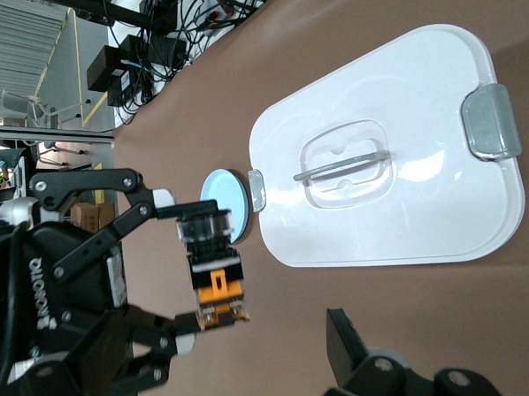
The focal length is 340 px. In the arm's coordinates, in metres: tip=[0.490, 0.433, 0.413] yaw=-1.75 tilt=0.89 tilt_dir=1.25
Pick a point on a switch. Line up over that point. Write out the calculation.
Switch: at (212, 265)
Going straight down, the gripper lands at: (443, 249)
Gap right in the image ≈ -0.027 m
Gap up in the image ≈ 0.019 m (measured parallel to the ground, though from here the point appears below the landing spot)
Image right, in the arm's axes = (cos(yaw), sin(yaw)) = (cos(-1.75), sin(-1.75)) = (-0.178, -0.984)
Image up, in the arm's axes = (-sin(yaw), cos(yaw)) = (0.984, -0.178)
Move = gap right × image right + gap up × image up = -0.027 × (-0.178, -0.984) + 0.019 × (0.984, -0.178) = (0.024, 0.023) m
Target = tip + move = (0.490, 0.433) + (0.024, 0.023) = (0.514, 0.456) m
Distance to move = √(0.024² + 0.023²) = 0.033 m
Already lined up (within 0.02 m)? 0.033 ≥ 0.02, so no
